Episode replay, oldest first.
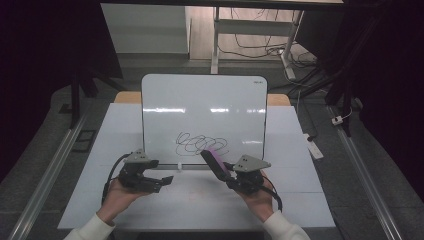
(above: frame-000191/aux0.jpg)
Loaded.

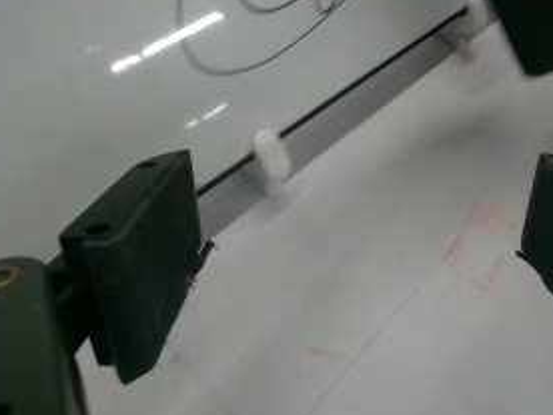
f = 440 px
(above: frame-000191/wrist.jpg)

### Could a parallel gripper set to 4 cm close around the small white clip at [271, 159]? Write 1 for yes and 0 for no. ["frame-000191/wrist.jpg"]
1

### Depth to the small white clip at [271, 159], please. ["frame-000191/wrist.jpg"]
Close to 18.2 cm.

